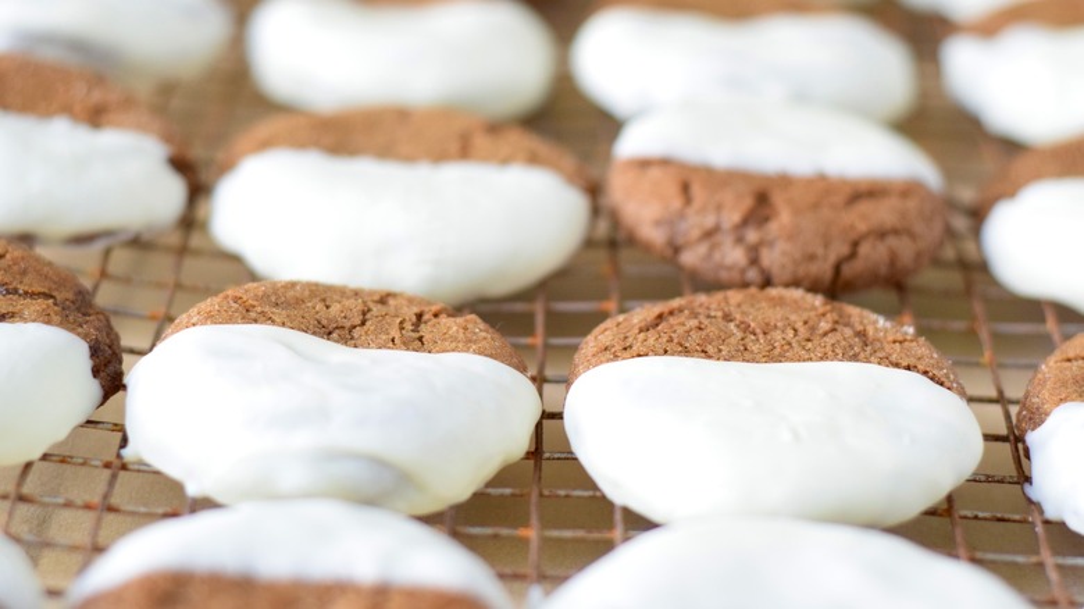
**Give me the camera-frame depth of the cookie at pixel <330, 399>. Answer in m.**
~0.275 metres

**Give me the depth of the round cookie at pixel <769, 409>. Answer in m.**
~0.283 metres

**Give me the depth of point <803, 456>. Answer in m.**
~0.276 metres

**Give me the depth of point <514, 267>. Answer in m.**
~0.332 metres

